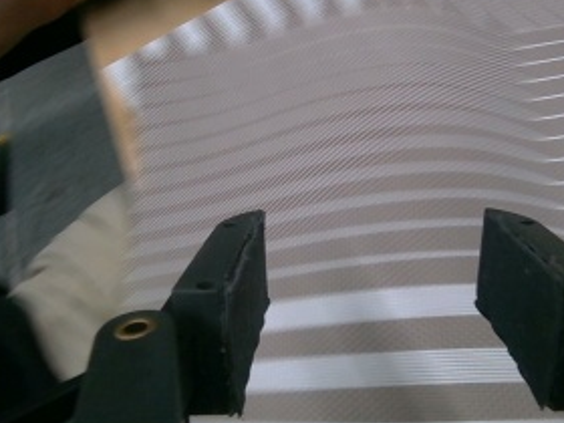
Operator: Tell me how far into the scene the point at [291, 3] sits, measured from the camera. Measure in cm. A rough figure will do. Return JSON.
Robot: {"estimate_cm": 29}
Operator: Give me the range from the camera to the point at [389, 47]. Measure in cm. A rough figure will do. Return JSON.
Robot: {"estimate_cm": 26}
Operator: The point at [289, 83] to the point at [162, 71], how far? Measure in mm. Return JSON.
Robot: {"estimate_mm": 85}
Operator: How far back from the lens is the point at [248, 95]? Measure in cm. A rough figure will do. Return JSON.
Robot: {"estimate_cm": 27}
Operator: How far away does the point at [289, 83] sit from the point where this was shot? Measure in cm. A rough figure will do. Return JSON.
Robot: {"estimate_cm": 27}
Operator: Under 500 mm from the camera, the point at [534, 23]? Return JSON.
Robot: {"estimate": true}
